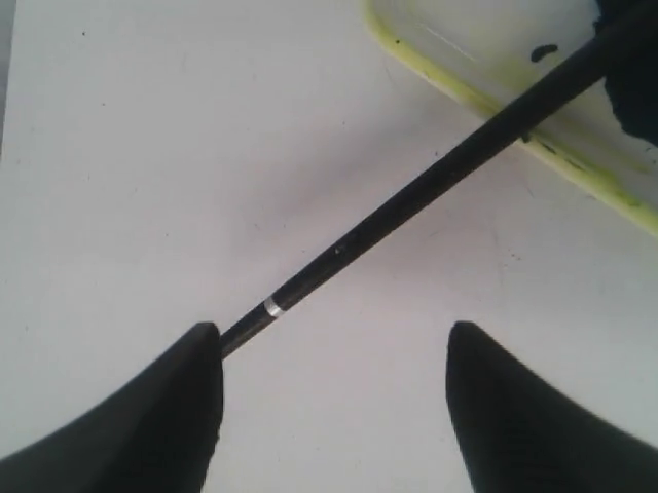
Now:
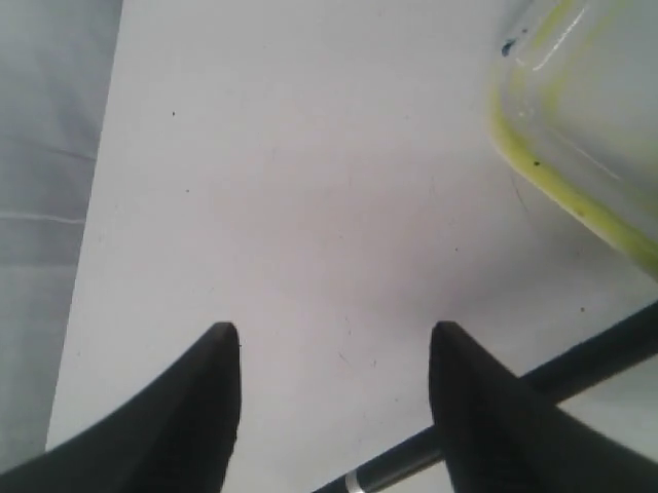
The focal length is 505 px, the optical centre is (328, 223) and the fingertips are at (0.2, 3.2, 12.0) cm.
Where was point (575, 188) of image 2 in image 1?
[424, 57]
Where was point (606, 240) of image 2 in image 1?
[445, 92]
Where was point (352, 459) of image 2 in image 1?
[270, 289]
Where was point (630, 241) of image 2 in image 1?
[461, 90]
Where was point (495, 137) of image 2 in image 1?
[367, 22]
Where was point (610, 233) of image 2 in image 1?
[447, 86]
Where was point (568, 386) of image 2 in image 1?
[418, 202]
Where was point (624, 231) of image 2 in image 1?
[457, 83]
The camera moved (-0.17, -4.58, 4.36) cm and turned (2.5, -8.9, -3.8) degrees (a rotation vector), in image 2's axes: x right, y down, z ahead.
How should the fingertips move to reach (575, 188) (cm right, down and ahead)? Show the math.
In image 1: (424, 57)
Lens distortion: small
Corrected for the turn = (424, 57) rotated by (-2.5, 8.9, 3.8) degrees = (517, 84)
Disparity in y = 84 − 188 = -104 px
Pixels from centre = 84 − 223 = -139 px
Depth = (focal length × move down − pixels from centre × move ahead) / disparity = (505 × (-4.58) − (-139) × 4.36) / (-104) = (-2312.9 − (-606.04)) / (-104) = -1706.86 / (-104) = 16.4 cm
Right of the camera = (x − centre x) × depth / focal length = (575 − 328) × 16.4 / 505 = 8.0 cm
Down from the camera = (y − centre y) × depth / focal length = (188 − 223) × 16.4 / 505 = -1.1 cm
From the fingertips = (right, down, depth) − fingertips = (8.0, -1.1, 16.4) − (0.2, 3.2, 12.0) = (7.8, -4.3, 4.4) cm
Is that point where the fingertips would close? no
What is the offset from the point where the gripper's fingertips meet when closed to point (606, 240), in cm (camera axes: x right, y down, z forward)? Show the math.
In image 1: (445, 92)
Lens distortion: small
Corrected for the turn = (445, 92) rotated by (-2.5, 8.9, 3.8) degrees = (538, 120)
Disparity in y = 120 − 240 = -120 px
Pixels from centre = 120 − 223 = -103 px
Depth = (focal length × move down − pixels from centre × move ahead) / disparity = (505 × (-4.58) − (-103) × 4.36) / (-120) = (-2312.9 − (-449.08)) / (-120) = -1863.82 / (-120) = 15.5 cm
Right of the camera = (x − centre x) × depth / focal length = (606 − 328) × 15.5 / 505 = 8.5 cm
Down from the camera = (y − centre y) × depth / focal length = (240 − 223) × 15.5 / 505 = 0.5 cm
From the fingertips = (right, down, depth) − fingertips = (8.5, 0.5, 15.5) − (0.2, 3.2, 12.0) = (8.3, -2.7, 3.5) cm
Is that point where the fingertips would close? no
